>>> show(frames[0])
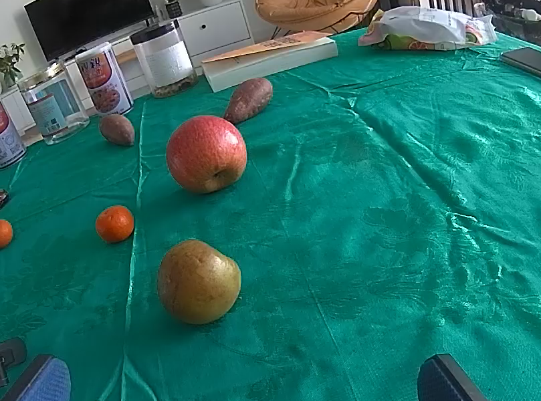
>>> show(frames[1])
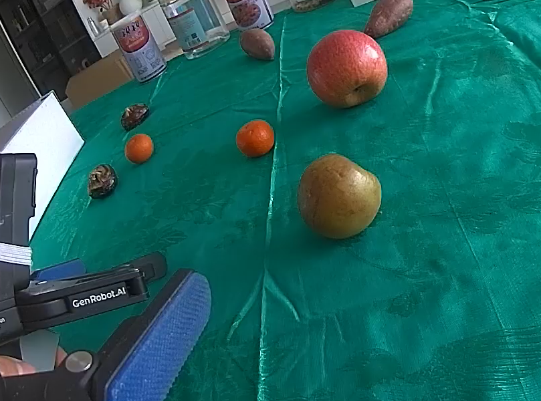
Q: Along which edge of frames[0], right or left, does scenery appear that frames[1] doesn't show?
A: right
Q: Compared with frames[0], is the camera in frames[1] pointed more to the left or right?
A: left
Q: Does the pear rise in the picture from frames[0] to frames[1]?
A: yes
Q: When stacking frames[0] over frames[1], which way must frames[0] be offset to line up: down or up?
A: up
